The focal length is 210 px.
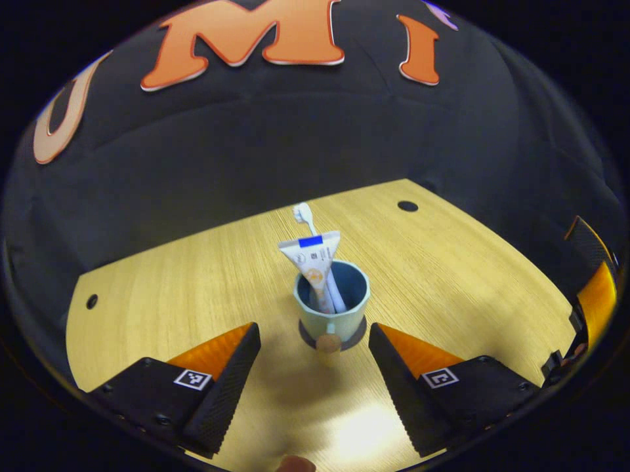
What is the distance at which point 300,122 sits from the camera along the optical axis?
341mm

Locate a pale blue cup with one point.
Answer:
(331, 312)

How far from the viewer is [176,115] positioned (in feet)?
0.78

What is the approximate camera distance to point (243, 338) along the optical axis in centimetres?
11.6

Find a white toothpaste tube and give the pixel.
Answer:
[314,265]

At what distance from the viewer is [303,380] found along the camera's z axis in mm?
190

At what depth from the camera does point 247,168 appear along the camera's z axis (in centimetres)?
37.7

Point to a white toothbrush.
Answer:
(304, 217)

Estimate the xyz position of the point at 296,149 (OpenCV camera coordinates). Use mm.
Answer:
(-36, -196, 382)

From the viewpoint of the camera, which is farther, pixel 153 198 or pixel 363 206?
pixel 363 206

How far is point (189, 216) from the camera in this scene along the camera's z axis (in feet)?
1.31

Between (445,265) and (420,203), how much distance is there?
0.721ft

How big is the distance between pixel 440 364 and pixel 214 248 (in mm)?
424

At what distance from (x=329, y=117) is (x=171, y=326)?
50.9 centimetres

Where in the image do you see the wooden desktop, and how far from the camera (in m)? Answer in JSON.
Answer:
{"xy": [164, 295], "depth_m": 0.299}

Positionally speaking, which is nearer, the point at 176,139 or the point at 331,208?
the point at 176,139

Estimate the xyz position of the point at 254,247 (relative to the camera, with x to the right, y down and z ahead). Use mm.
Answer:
(-114, 25, 388)

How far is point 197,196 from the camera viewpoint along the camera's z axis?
37.5 cm

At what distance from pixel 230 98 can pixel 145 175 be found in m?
0.23

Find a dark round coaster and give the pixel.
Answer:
(356, 340)

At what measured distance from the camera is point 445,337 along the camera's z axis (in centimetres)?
21.1
